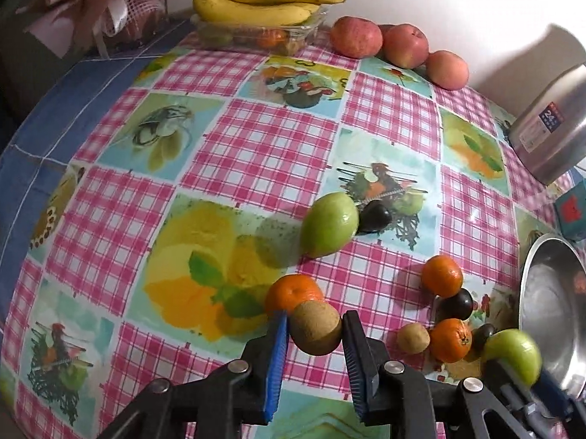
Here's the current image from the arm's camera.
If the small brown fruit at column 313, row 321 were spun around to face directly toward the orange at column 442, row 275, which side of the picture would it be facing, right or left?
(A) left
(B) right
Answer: (B) right
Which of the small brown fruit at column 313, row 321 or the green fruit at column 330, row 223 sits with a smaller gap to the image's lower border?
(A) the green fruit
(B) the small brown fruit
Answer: (B) the small brown fruit
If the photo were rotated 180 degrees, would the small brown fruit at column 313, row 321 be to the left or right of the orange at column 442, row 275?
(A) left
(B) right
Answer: (B) right
